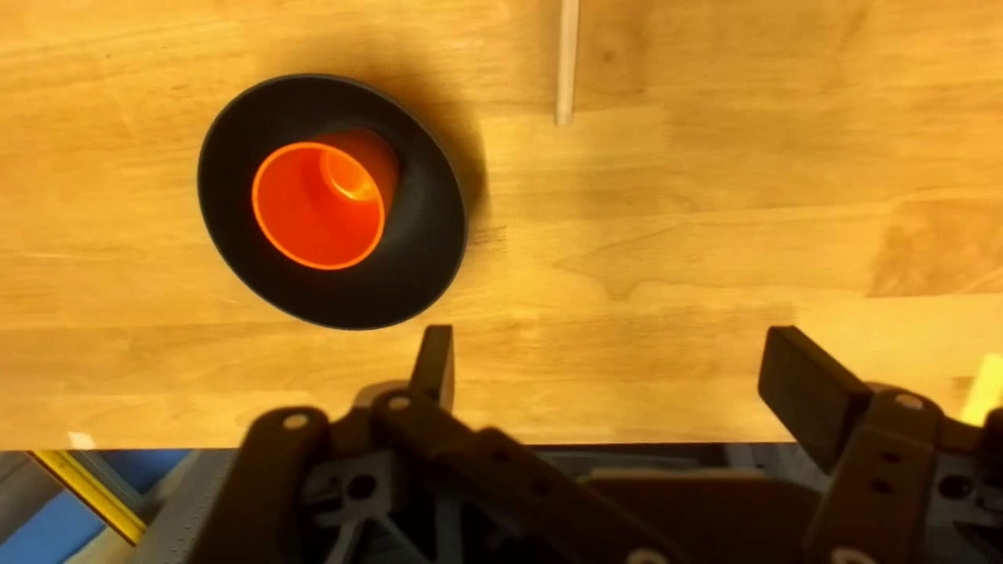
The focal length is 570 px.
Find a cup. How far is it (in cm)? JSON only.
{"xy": [317, 208], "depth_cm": 39.6}
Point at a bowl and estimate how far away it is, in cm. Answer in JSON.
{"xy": [418, 258], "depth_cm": 42.1}
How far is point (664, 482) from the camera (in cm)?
9.4
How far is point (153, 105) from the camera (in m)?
0.401
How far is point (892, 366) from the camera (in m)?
0.457
